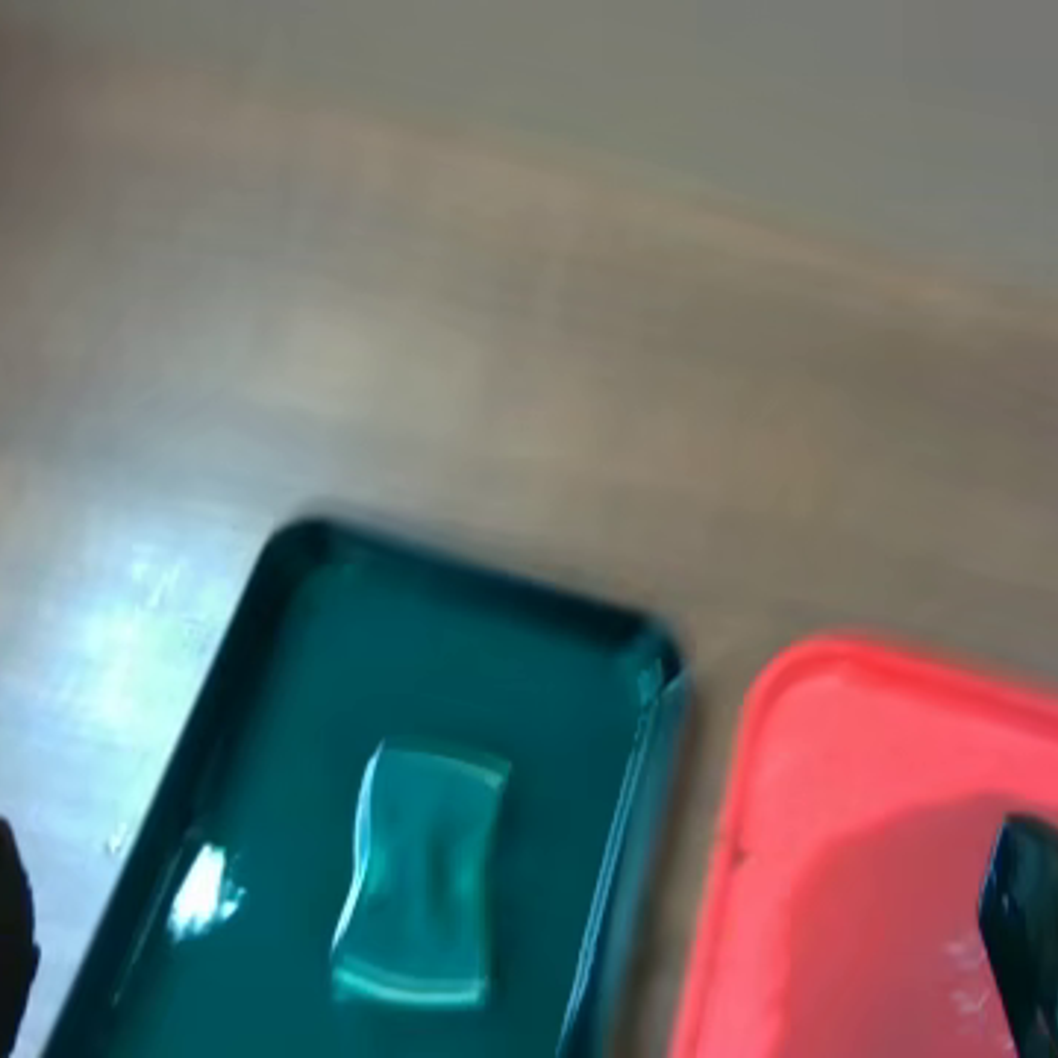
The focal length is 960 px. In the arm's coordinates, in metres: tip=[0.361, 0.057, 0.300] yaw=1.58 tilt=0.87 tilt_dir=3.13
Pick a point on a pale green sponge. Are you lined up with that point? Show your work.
Pale green sponge: at (424, 871)
Where the gripper would land, going straight down: (475, 927)
Gap right in the image ≈ -0.021 m
Gap up in the image ≈ 0.020 m
Image right, in the arm's axes = (cos(yaw), sin(yaw)) = (cos(1.58), sin(1.58)) = (-0.009, 1.000)
Image up, in the arm's axes = (-sin(yaw), cos(yaw)) = (-1.000, -0.009)
Move = gap right × image right + gap up × image up = -0.021 × (-0.009, 1.000) + 0.020 × (-1.000, -0.009) = (-0.020, -0.021) m
Goal = tip + move = (0.361, 0.057) + (-0.020, -0.021) = (0.341, 0.036) m
Distance to move = √((-0.020)² + (-0.021)²) = 0.029 m
Lined up (within 0.02 m)? 0.029 ≥ 0.02, so no
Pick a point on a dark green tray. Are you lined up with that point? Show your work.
Dark green tray: at (277, 706)
Where the gripper would land, going straight down: (475, 927)
Gap right in the image ≈ -0.088 m
Gap up in the image ≈ 0.087 m
Image right, in the arm's axes = (cos(yaw), sin(yaw)) = (cos(1.58), sin(1.58)) = (-0.009, 1.000)
Image up, in the arm's axes = (-sin(yaw), cos(yaw)) = (-1.000, -0.009)
Move = gap right × image right + gap up × image up = -0.088 × (-0.009, 1.000) + 0.087 × (-1.000, -0.009) = (-0.086, -0.089) m
Goal = tip + move = (0.361, 0.057) + (-0.086, -0.089) = (0.275, -0.032) m
Distance to move = √((-0.086)² + (-0.089)²) = 0.124 m
Lined up (within 0.02 m)? 0.124 ≥ 0.02, so no
